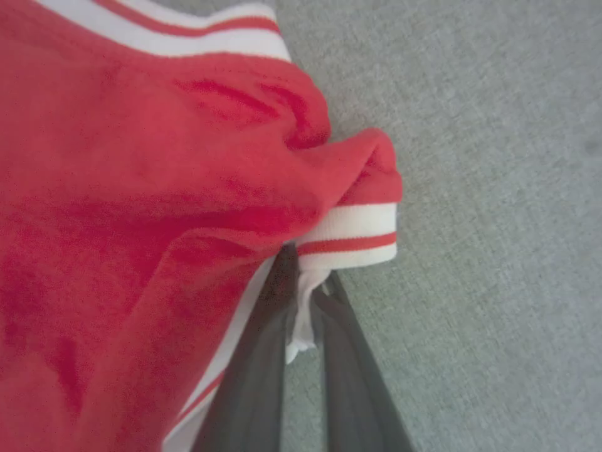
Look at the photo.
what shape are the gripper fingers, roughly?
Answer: long and tapering
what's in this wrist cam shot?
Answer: A crumpled piece of red fabric with striped white trim lies on a plain grey surface, with dark gripper fingers at its edge.
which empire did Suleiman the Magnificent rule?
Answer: the Ottoman Empire
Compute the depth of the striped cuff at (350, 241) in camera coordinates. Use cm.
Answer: 8.8 cm
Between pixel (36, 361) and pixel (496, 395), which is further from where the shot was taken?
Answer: Pixel (496, 395)
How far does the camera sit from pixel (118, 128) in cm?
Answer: 8.3 cm
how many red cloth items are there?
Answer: just one
